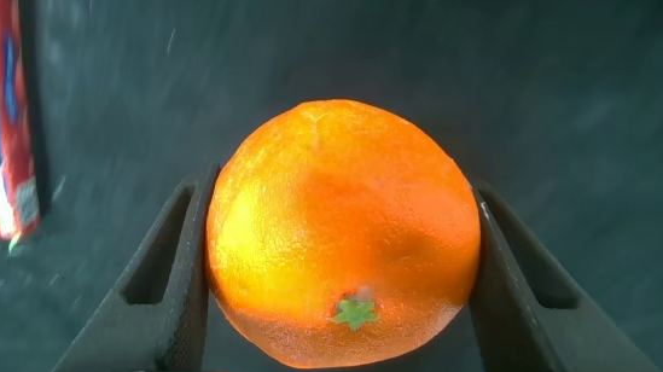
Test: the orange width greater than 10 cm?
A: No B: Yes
A
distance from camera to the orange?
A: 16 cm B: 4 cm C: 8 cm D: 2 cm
C
